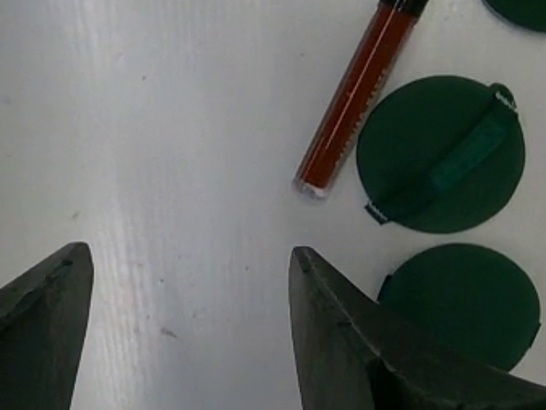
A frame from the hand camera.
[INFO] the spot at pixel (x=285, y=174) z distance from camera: 225 mm.
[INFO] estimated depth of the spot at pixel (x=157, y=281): 242 mm.
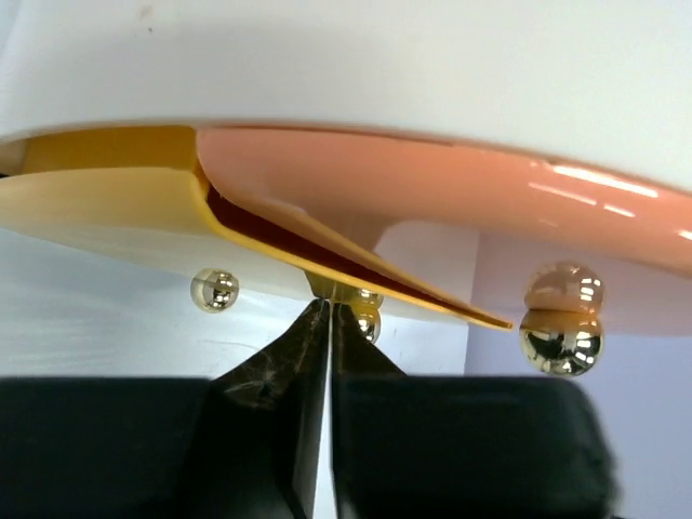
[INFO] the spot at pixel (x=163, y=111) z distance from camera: 63 mm.
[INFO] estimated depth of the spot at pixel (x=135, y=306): 233 mm.
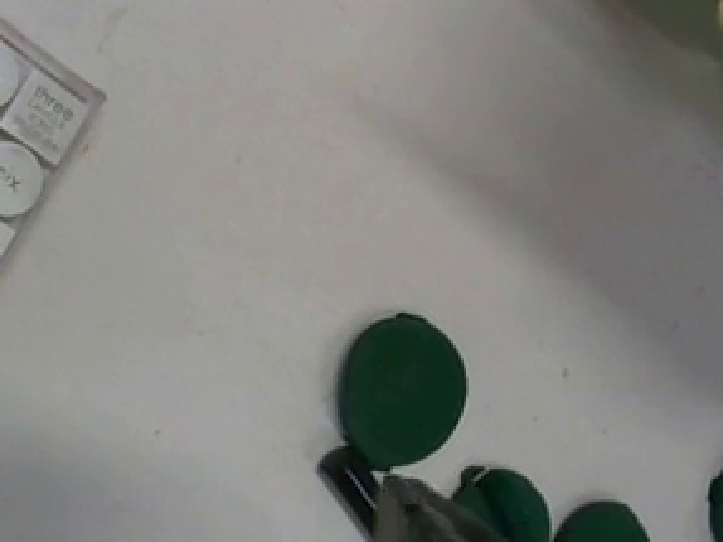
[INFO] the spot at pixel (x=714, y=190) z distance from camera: 447 mm.
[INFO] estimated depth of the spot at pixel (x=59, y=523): 275 mm.
